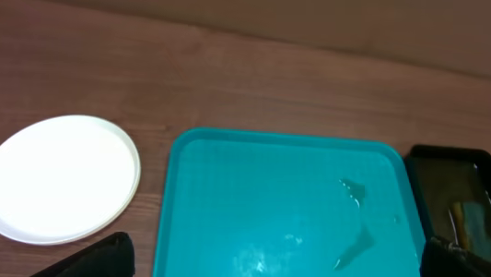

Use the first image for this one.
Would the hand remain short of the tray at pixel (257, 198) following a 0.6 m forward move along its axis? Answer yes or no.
no
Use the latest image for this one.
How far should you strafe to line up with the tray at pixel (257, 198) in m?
0.033 m to the left
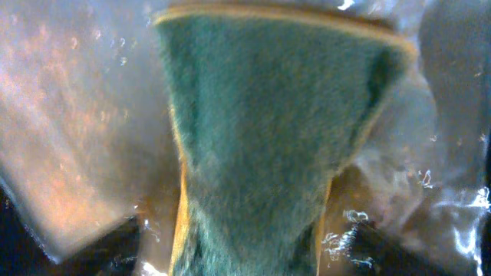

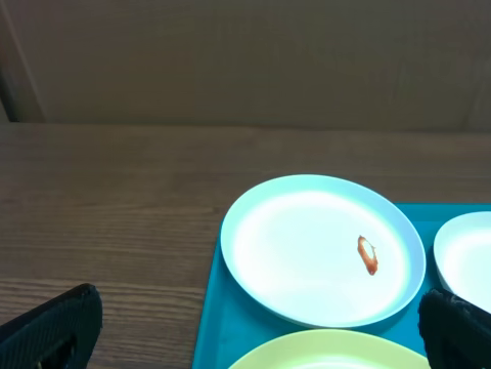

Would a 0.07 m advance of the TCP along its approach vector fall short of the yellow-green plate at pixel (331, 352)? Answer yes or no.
yes
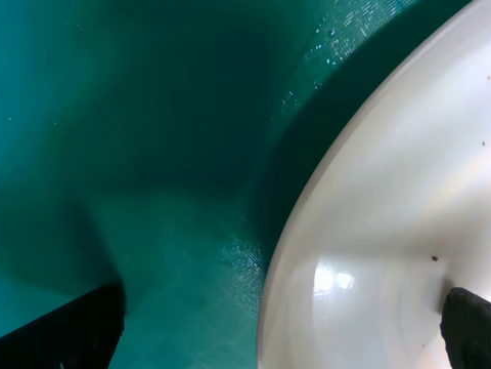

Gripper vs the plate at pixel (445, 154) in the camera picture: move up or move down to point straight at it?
up
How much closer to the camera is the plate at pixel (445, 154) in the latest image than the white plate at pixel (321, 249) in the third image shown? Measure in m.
0.237 m
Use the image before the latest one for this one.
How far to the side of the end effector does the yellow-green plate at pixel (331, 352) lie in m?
0.050 m to the right
